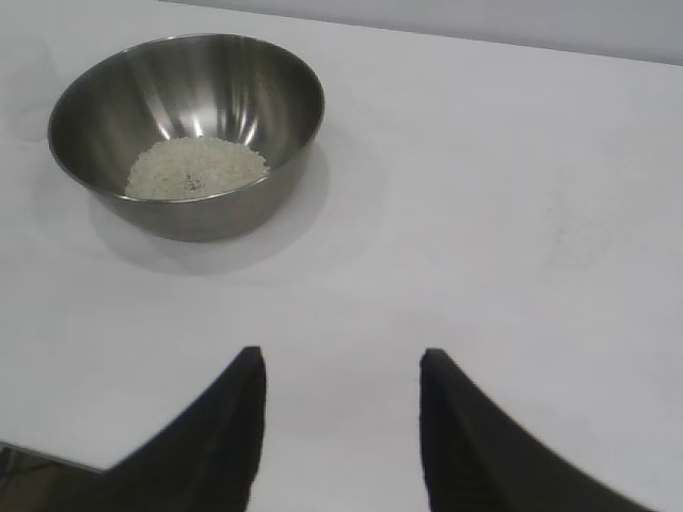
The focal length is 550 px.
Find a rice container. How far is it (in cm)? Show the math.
Pixel: (187, 128)
Edges: (72, 84), (301, 173)
Span in pixels = √((301 − 72)² + (173 − 84)²) = 246 px
Physical span ≈ 16.0 cm
Distance = focal length × physical span ÷ span in pixels = 550 × 16.0 ÷ 246 = 35.8 cm
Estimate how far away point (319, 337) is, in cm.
29.4
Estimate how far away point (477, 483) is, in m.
0.08
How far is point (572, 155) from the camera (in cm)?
38.6
